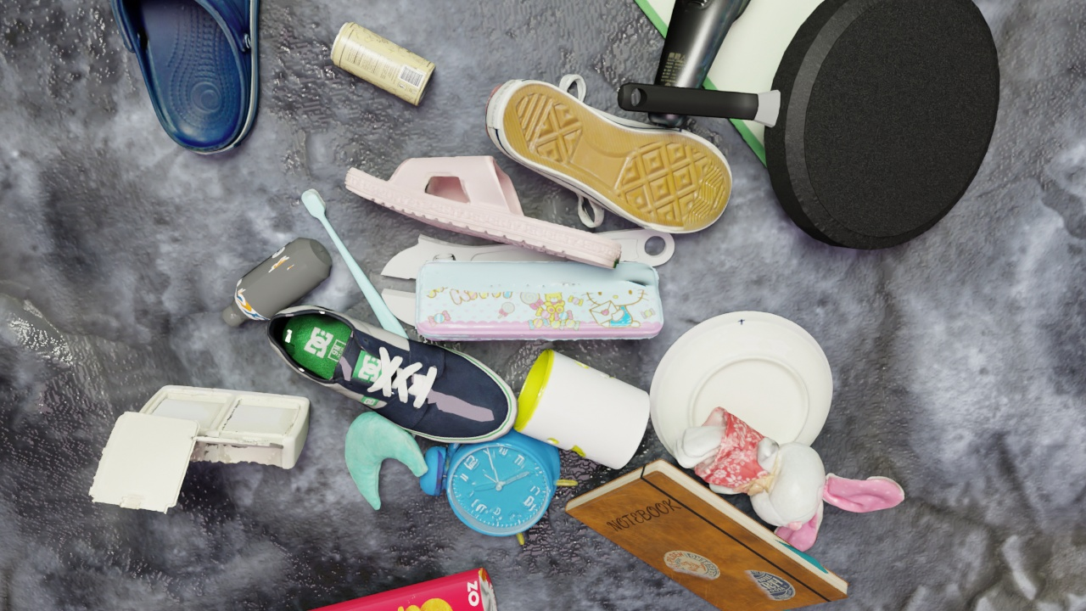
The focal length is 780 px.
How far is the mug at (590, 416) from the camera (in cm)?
73.4
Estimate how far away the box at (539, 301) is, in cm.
69.1
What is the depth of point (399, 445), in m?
0.74
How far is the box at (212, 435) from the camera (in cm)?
67.3
